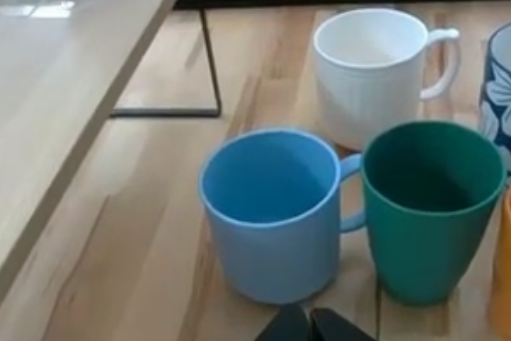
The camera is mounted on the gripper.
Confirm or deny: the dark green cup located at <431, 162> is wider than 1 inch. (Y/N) Y
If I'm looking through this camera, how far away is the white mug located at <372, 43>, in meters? In camera coordinates, the white mug located at <372, 43> has a depth of 0.499 meters.
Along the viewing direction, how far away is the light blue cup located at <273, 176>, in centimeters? Measured from the camera, the light blue cup located at <273, 176> is 38.7 centimeters away.
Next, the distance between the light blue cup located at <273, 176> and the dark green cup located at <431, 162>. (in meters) The distance of the light blue cup located at <273, 176> from the dark green cup located at <431, 162> is about 0.106 meters.
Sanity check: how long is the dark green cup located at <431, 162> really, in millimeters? The estimated length of the dark green cup located at <431, 162> is 118 millimeters.
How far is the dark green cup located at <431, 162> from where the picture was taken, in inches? From the viewpoint of this photo, the dark green cup located at <431, 162> is 13.9 inches away.
